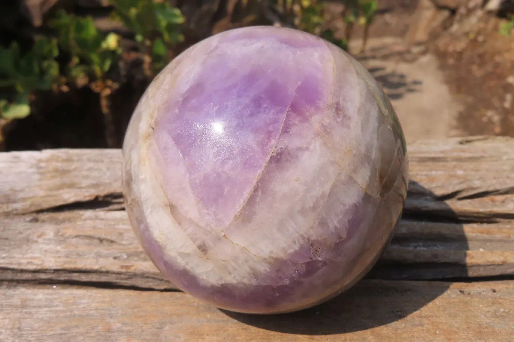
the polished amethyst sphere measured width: 4.7 inches
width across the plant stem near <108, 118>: 0.4 inches
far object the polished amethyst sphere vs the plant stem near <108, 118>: The plant stem
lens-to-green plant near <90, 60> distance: 21.4 inches
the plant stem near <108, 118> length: 2.1 inches
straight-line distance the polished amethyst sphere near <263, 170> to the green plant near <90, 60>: 12.5 inches
